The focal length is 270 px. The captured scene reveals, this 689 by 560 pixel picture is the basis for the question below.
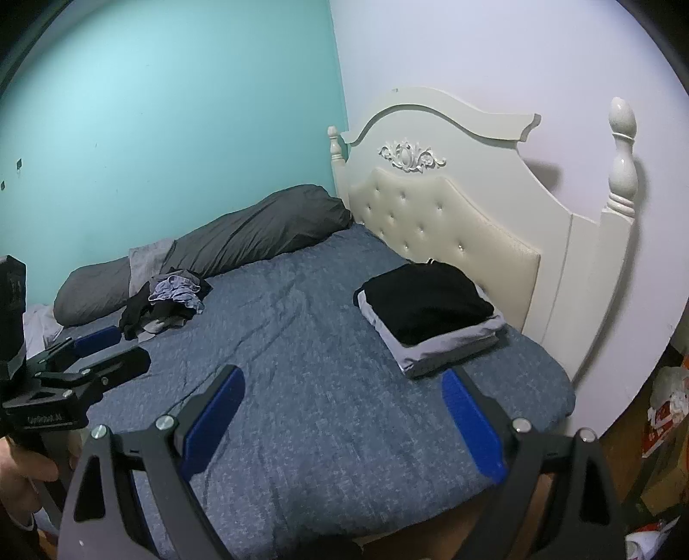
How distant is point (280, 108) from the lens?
3.667 ft

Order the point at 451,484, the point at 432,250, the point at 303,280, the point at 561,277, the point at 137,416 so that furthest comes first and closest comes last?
the point at 303,280 > the point at 432,250 > the point at 137,416 > the point at 561,277 > the point at 451,484

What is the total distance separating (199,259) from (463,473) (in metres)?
1.260

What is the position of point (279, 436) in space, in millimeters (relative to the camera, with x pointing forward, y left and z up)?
(460, 129, -275)

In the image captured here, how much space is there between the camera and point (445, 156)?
608 mm

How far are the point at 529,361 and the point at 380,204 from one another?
0.815m

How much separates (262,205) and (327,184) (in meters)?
0.417

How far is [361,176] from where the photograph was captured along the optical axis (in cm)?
112.5

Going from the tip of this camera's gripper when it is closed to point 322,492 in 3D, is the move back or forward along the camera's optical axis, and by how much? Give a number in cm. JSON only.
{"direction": "forward", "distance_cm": 21.6}

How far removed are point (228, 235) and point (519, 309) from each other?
3.879 feet

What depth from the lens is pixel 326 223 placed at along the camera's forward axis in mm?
1208

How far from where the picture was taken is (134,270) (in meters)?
0.988

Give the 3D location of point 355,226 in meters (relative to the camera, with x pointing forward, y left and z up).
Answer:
(1.278, -0.056, 0.348)

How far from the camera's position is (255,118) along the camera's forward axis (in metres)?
1.103

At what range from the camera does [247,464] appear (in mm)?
405

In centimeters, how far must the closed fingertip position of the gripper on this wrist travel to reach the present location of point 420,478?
34.9

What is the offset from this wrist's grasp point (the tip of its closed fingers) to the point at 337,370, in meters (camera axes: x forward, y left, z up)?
(0.467, 0.018, -0.132)

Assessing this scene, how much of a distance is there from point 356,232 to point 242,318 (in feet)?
2.206

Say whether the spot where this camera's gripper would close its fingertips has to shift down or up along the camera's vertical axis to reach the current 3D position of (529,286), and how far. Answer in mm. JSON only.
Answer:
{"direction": "up", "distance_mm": 62}

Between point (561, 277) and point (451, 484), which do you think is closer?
point (451, 484)

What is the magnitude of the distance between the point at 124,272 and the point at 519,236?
1596 mm

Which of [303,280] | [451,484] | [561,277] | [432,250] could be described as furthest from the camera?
[303,280]

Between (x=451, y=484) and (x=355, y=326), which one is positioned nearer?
(x=451, y=484)

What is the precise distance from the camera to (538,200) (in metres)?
0.405

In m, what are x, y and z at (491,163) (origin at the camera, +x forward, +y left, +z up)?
(0.481, -0.335, 0.307)

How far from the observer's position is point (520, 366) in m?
0.456
